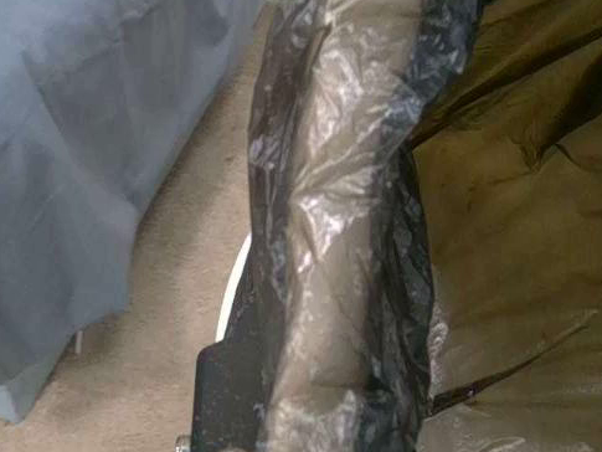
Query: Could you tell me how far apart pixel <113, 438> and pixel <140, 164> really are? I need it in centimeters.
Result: The 3D distance between pixel <113, 438> and pixel <140, 164> comes to 20.4 cm.
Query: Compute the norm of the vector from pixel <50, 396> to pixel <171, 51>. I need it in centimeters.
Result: Pixel <50, 396> and pixel <171, 51> are 29.5 cm apart.
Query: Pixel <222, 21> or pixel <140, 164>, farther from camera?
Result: From the camera's viewpoint, the farther of pixel <222, 21> and pixel <140, 164> is pixel <222, 21>.
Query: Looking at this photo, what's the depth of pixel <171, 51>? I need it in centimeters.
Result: Pixel <171, 51> has a depth from the camera of 62.4 cm.
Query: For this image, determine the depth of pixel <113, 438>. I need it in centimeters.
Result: Pixel <113, 438> is at a depth of 57.2 cm.
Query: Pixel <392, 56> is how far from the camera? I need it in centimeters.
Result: Pixel <392, 56> lies at roughly 11.1 cm from the camera.
